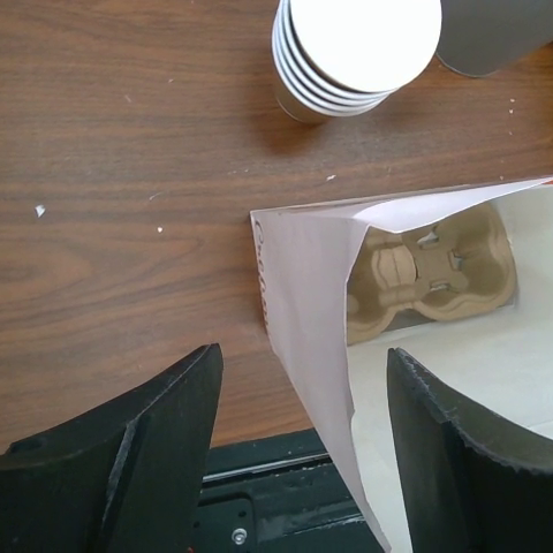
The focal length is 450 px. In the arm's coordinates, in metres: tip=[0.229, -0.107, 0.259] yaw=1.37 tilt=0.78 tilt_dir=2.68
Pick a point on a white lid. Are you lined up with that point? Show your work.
White lid: pixel (372, 45)
Spot straight below the gripper: (244, 281)
Offset right in the picture ≈ 0.061 m
Offset up in the picture ≈ 0.145 m
Picture right, in the arm's axes = (cos(yaw), sin(yaw)) = (cos(1.37), sin(1.37)) = (0.199, 0.980)
Picture up, in the arm's axes = (-sin(yaw), cos(yaw)) = (-0.980, 0.199)
Move = offset right · picture right + offset up · picture up = 0.061 · (0.199, 0.980) + 0.145 · (-0.980, 0.199) = (-0.130, 0.089) m
New position = tip + move = (0.229, -0.107) + (-0.130, 0.089) = (0.099, -0.018) m
Distance to move = √((-0.130)² + 0.089²) = 0.158 m
Lined up (within 0.02 m)? 0.158 ≥ 0.02, so no
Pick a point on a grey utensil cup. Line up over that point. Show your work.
Grey utensil cup: pixel (485, 33)
Spot straight below the gripper: (244, 281)
Offset right in the picture ≈ 0.184 m
Offset up in the picture ≈ 0.199 m
Picture right, in the arm's axes = (cos(yaw), sin(yaw)) = (cos(1.37), sin(1.37)) = (0.199, 0.980)
Picture up, in the arm's axes = (-sin(yaw), cos(yaw)) = (-0.980, 0.199)
Move = offset right · picture right + offset up · picture up = 0.184 · (0.199, 0.980) + 0.199 · (-0.980, 0.199) = (-0.158, 0.220) m
New position = tip + move = (0.229, -0.107) + (-0.158, 0.220) = (0.071, 0.113) m
Distance to move = √((-0.158)² + 0.220²) = 0.271 m
Already lined up (within 0.02 m)? 0.271 ≥ 0.02, so no
